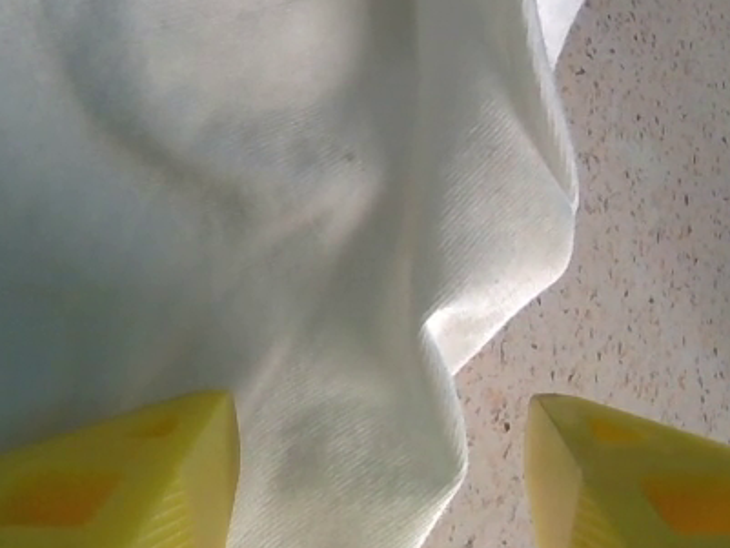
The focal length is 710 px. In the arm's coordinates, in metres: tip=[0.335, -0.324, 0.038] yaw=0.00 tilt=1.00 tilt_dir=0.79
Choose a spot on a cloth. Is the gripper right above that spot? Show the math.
Cloth: at (179, 26)
Spot straight below the gripper: (271, 410)
Offset right in the picture ≈ -0.020 m
Offset up in the picture ≈ 0.056 m
Picture right, in the arm's axes = (cos(yaw), sin(yaw)) = (cos(0.00), sin(0.00)) = (1.000, 0.000)
Picture up, in the arm's axes = (-sin(yaw), cos(yaw)) = (0.000, 1.000)
Move = offset right * picture right + offset up * picture up = -0.020 * (1.000, 0.000) + 0.056 * (0.000, 1.000) = (-0.020, 0.056) m
New position = tip + move = (0.335, -0.324) + (-0.020, 0.056) = (0.315, -0.268) m
Distance to move = sqrt((-0.020)^2 + 0.056^2) = 0.059 m
Lined up (within 0.02 m)? 0.059 >= 0.02, so no
